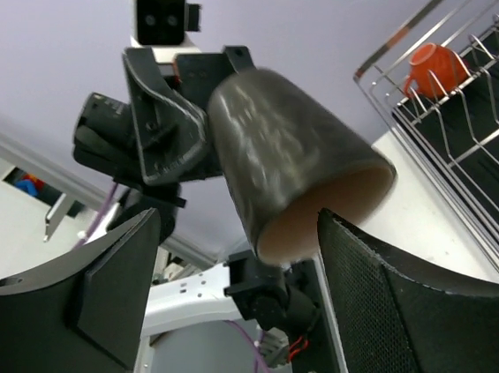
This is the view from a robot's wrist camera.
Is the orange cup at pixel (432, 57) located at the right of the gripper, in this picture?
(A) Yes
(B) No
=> (A) Yes
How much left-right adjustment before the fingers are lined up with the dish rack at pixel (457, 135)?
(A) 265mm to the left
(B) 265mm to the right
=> (B) 265mm to the right
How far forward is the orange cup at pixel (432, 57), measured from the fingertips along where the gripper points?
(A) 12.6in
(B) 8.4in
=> (A) 12.6in
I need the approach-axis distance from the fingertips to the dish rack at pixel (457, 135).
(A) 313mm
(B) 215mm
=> (B) 215mm
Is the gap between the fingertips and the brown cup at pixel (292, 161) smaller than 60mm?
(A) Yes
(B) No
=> (A) Yes
